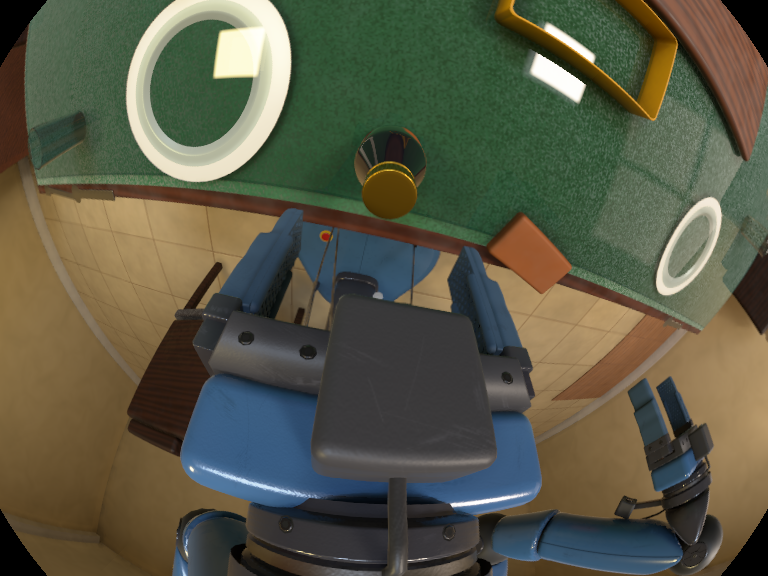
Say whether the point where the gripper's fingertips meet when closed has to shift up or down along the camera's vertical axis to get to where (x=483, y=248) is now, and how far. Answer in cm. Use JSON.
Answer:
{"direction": "up", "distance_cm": 3.0}

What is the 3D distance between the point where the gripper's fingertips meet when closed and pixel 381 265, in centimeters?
85.8

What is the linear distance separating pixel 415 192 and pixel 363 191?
35 millimetres

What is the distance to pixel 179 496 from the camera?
216.4 centimetres

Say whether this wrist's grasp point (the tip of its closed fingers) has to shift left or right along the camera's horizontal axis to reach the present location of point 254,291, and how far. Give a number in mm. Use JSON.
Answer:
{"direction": "left", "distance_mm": 46}

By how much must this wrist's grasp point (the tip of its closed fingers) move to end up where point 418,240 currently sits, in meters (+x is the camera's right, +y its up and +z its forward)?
(0.048, 0.038, 0.191)

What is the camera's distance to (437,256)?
0.980 m

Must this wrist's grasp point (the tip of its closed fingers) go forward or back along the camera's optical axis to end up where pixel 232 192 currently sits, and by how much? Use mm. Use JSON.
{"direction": "forward", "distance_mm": 136}

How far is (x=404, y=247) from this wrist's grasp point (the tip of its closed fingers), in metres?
0.811

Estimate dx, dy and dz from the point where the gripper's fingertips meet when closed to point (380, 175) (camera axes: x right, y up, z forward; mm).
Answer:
(0, 48, 7)

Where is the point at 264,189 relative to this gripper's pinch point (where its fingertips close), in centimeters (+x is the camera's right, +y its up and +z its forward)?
(-14.6, 9.7, 13.5)

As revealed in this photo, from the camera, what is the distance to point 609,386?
2466 millimetres

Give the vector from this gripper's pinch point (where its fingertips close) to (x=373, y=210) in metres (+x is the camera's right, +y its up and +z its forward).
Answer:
(-0.005, 0.029, 0.024)

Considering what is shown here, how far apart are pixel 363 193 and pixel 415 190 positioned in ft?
0.115

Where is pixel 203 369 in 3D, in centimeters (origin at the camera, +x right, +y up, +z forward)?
(-63.6, -28.7, 76.1)

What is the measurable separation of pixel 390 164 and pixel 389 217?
0.038 m

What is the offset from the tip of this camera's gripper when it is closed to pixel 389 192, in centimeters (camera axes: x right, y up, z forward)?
(0.6, 3.9, 1.5)

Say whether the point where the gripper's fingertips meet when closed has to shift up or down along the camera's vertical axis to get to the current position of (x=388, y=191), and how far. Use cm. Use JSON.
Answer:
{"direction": "up", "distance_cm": 4.0}

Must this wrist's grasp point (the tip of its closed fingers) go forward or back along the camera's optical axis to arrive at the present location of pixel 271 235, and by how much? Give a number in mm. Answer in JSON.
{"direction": "back", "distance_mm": 41}

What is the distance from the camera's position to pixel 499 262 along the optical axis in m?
0.365
